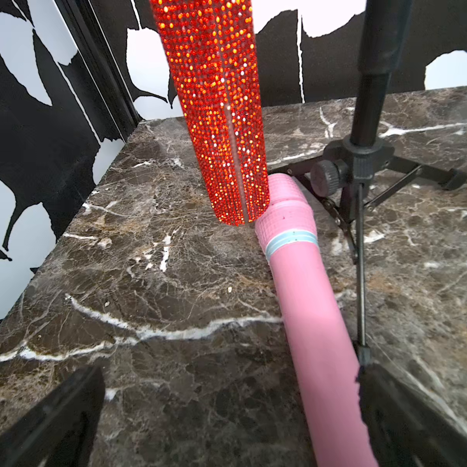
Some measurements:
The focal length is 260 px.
**Question:** Would the red glitter microphone have to shift left in the image to move horizontally toward the pink slim bottle at column 325, row 360?
**Answer:** no

**Question:** In the camera image, which one lacks the other on its left side: the red glitter microphone or the pink slim bottle at column 325, row 360?
**Answer:** the red glitter microphone

